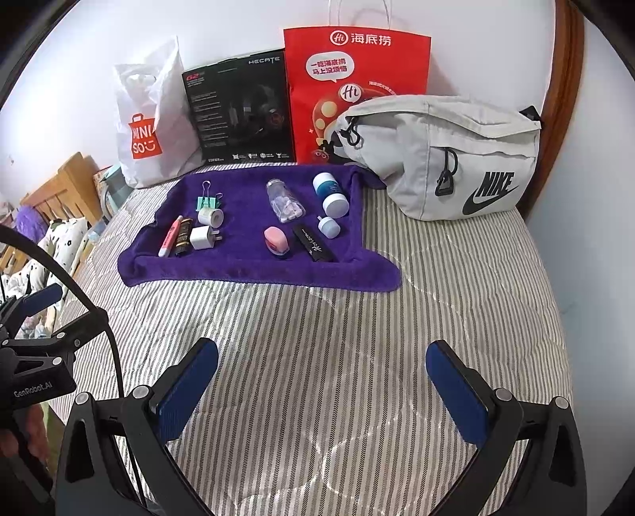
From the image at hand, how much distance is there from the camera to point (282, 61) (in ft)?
0.953

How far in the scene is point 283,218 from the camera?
1.135 feet

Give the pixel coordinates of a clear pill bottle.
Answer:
(285, 203)

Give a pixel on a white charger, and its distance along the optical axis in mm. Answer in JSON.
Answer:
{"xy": [202, 237], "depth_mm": 311}

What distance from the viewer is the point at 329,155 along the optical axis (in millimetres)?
417

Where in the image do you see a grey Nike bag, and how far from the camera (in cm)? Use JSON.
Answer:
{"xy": [448, 159], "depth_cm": 26.3}

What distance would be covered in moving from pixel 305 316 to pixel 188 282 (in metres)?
0.175

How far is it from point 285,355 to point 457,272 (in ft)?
0.802

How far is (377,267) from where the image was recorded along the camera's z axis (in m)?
0.270

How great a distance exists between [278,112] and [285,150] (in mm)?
83

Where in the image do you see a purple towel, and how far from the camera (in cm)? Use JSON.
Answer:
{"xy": [222, 270], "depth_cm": 27.4}

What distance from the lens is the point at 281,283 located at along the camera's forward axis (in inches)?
11.49

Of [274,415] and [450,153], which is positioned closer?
[274,415]

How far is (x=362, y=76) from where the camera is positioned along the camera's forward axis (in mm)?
287

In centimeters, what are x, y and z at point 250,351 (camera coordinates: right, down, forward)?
(-7.9, 8.9, 24.7)

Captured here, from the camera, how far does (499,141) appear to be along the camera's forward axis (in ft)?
0.891

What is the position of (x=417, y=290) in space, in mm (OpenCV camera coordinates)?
(116, 26, 284)

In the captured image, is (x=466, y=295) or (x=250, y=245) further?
(x=250, y=245)

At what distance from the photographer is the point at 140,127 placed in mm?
321

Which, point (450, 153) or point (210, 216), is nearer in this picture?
point (450, 153)

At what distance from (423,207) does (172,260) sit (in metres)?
0.355
